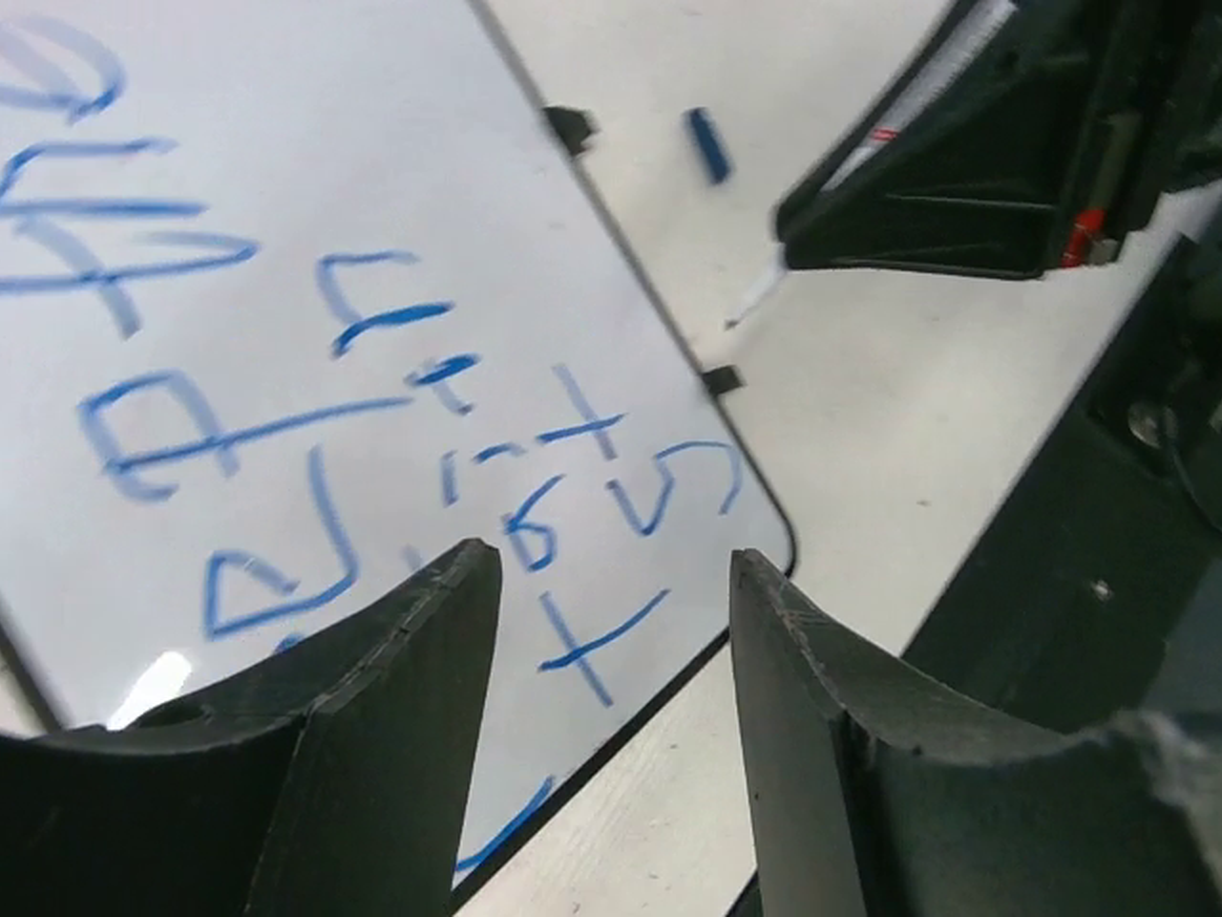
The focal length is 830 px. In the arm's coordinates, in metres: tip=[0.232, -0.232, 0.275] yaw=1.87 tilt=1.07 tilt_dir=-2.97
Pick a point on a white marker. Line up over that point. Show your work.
White marker: at (751, 300)
Where the gripper would land: (529, 583)
Offset right in the picture ≈ 0.124 m
Offset up in the picture ≈ 0.157 m
Picture right, in the arm's axes = (cos(yaw), sin(yaw)) = (cos(1.87), sin(1.87)) = (-0.295, 0.956)
Picture up, in the arm's axes = (-sin(yaw), cos(yaw)) = (-0.956, -0.295)
Move = offset right × picture right + offset up × picture up = 0.124 × (-0.295, 0.956) + 0.157 × (-0.956, -0.295) = (-0.187, 0.072) m
New position = tip + move = (0.232, -0.232) + (-0.187, 0.072) = (0.045, -0.160) m
Length of the move = √((-0.187)² + 0.072²) = 0.200 m
Lined up before moving (within 0.02 m)? 0.200 ≥ 0.02, so no
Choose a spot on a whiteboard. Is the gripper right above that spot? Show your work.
Whiteboard: at (262, 348)
Where the gripper would land: (529, 583)
Offset right in the picture ≈ -0.091 m
Offset up in the picture ≈ 0.073 m
Picture right, in the arm's axes = (cos(yaw), sin(yaw)) = (cos(1.87), sin(1.87)) = (-0.295, 0.956)
Picture up, in the arm's axes = (-sin(yaw), cos(yaw)) = (-0.956, -0.295)
Move = offset right × picture right + offset up × picture up = -0.091 × (-0.295, 0.956) + 0.073 × (-0.956, -0.295) = (-0.043, -0.109) m
New position = tip + move = (0.232, -0.232) + (-0.043, -0.109) = (0.189, -0.341) m
Length of the move = √((-0.043)² + (-0.109)²) = 0.117 m
Lined up (within 0.02 m)? 0.117 ≥ 0.02, so no
